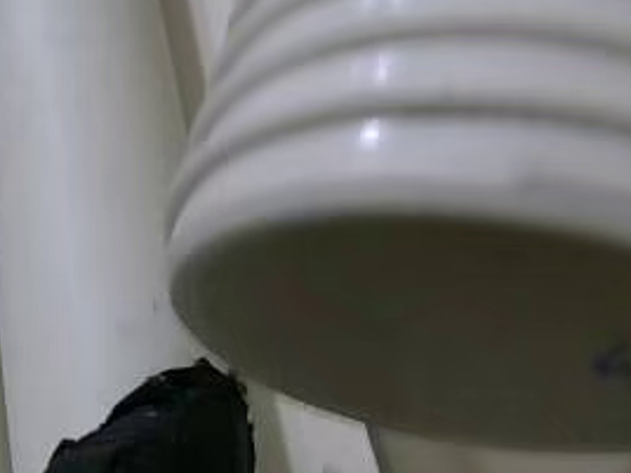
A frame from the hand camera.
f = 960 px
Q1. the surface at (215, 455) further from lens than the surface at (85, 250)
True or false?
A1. False.

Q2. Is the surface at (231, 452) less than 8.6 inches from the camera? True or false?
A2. True.

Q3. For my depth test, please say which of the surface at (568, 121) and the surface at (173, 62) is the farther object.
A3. surface at (173, 62)

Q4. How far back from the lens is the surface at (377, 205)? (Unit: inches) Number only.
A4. 2.5

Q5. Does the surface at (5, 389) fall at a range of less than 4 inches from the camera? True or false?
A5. False.

